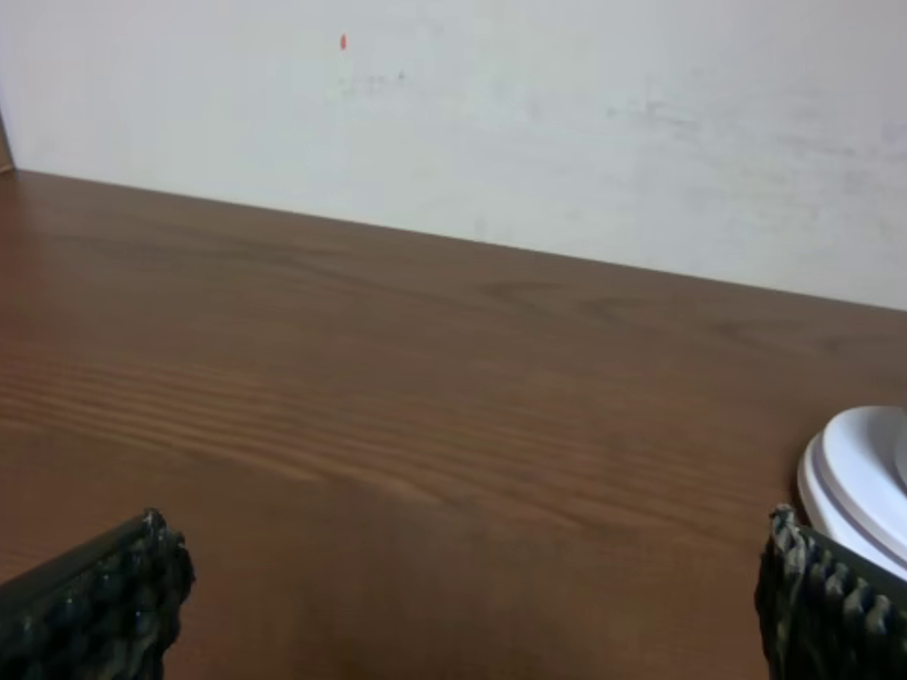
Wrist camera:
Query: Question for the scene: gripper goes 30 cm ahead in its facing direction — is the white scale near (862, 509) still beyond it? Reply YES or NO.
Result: NO
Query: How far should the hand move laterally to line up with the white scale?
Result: right by 18.7 cm
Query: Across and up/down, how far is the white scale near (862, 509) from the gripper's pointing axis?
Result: right by 18.7 cm, down by 13.1 cm
